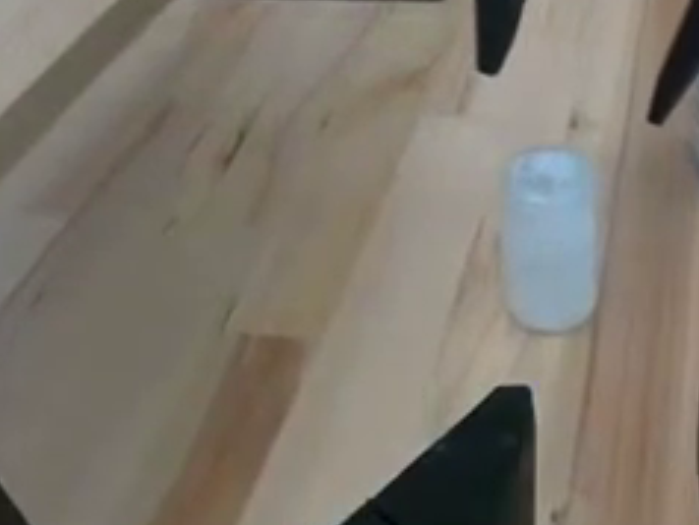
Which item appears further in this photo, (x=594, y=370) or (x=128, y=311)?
(x=128, y=311)

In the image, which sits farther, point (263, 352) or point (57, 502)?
point (263, 352)

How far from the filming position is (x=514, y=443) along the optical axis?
0.285 ft

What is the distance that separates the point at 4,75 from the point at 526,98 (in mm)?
286

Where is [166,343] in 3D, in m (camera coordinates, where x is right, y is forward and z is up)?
(-0.066, 0.373, -0.030)

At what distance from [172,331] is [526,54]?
0.236 m

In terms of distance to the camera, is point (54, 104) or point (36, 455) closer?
point (54, 104)

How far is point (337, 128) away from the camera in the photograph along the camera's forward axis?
0.464 meters

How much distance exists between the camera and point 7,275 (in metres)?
0.419

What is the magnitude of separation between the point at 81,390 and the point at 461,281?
0.469 ft

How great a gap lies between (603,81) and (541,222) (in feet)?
0.617

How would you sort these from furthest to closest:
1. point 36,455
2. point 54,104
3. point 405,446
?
point 36,455 → point 405,446 → point 54,104

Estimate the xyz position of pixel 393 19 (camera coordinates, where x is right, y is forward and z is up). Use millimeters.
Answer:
(27, 539, 136)

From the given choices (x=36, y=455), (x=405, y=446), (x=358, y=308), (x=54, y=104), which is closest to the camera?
(x=54, y=104)

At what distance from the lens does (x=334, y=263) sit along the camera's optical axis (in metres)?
0.391

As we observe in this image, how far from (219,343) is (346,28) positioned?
9.43 inches

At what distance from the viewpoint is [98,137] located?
19.30 inches

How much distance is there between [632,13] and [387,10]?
5.46 inches

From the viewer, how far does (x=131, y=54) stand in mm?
550

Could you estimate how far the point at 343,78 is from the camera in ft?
1.636

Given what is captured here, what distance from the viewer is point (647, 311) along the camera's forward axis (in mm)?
341

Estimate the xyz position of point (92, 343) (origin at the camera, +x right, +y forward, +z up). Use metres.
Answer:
(-0.093, 0.380, -0.030)

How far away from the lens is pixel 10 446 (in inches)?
13.69
